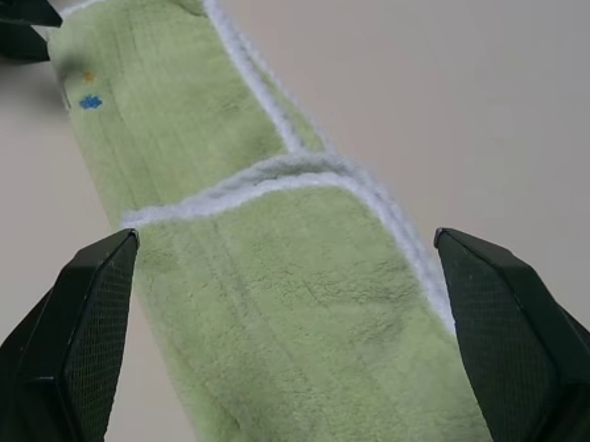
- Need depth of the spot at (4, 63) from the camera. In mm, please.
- 311 millimetres
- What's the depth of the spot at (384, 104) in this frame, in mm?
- 290 millimetres
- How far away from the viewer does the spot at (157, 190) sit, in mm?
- 271 millimetres
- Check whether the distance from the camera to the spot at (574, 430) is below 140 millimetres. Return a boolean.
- true
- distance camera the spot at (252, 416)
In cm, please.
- 21.8 centimetres
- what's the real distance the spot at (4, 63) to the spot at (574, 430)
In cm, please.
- 34.7 centimetres
